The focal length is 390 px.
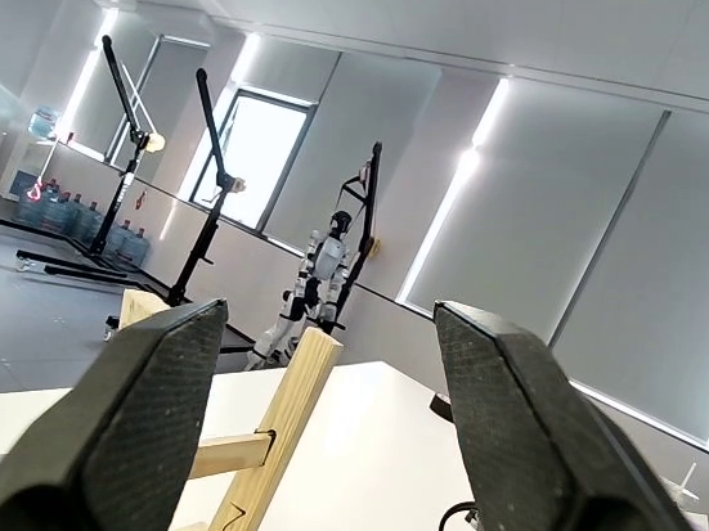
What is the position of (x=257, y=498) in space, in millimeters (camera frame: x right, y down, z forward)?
(-56, 136, 222)

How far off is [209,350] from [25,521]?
1.70 inches

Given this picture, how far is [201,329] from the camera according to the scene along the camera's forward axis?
84mm

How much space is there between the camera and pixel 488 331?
7.2cm

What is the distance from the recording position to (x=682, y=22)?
182.1 centimetres

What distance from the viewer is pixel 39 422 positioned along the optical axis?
60 millimetres

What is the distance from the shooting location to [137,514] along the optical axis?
6.1cm

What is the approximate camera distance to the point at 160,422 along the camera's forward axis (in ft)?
0.215

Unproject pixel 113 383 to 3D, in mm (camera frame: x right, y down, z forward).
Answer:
(-38, 18, 59)

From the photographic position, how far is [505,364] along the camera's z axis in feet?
0.215

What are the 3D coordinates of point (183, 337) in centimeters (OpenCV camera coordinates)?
(-3.3, 1.4, 7.5)

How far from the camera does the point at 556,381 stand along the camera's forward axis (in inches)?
2.52

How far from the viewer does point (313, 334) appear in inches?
9.48
